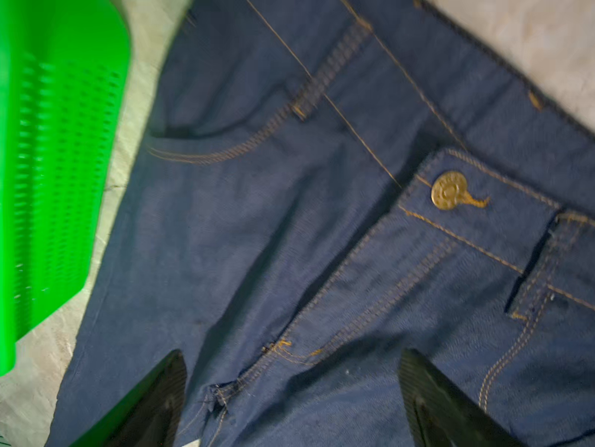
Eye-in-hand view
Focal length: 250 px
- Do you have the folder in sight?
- no
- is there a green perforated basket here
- yes
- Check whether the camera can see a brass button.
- yes
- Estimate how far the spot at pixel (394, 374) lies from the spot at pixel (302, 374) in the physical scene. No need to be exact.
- 82 mm
